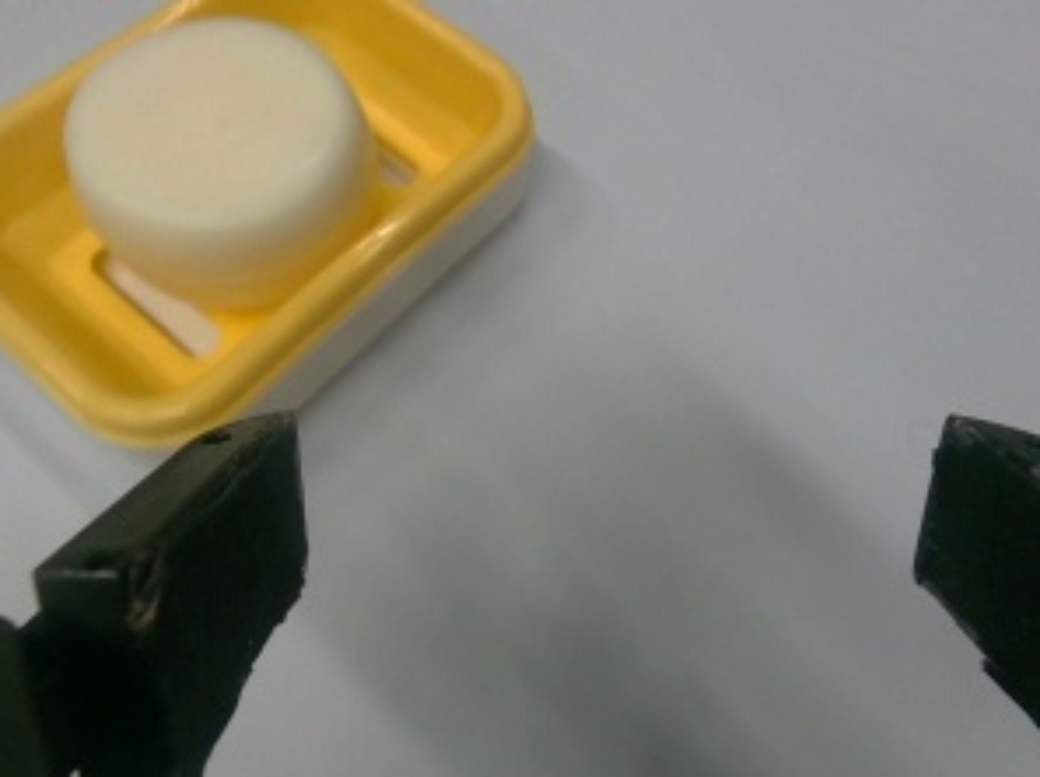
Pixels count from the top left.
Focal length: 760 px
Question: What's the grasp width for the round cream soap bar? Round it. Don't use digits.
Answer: Six centimetres

